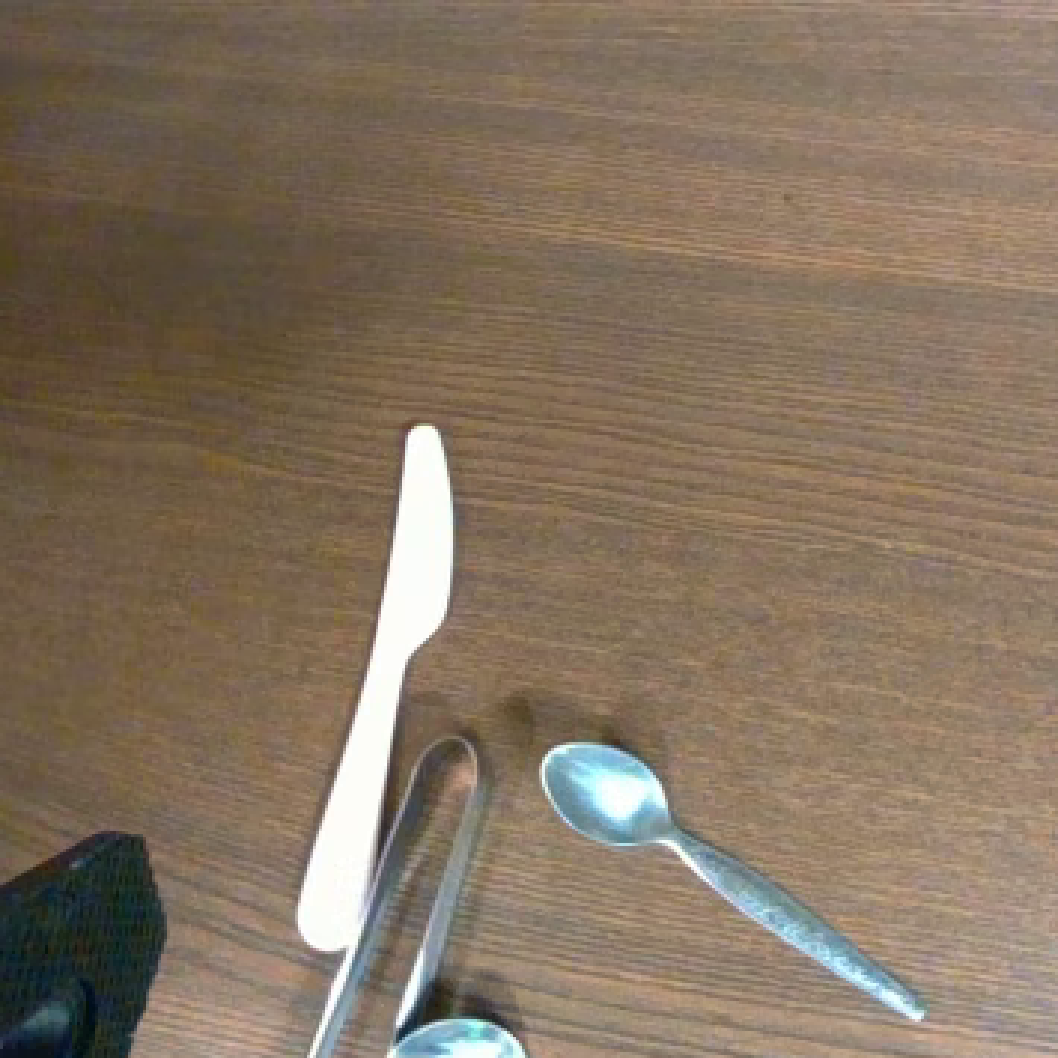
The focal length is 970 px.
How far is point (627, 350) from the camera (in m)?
0.357
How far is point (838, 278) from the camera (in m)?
0.354
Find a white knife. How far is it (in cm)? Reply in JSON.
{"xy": [412, 615], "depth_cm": 33.6}
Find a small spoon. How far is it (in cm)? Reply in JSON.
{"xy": [597, 779], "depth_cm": 30.6}
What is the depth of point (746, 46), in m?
0.390
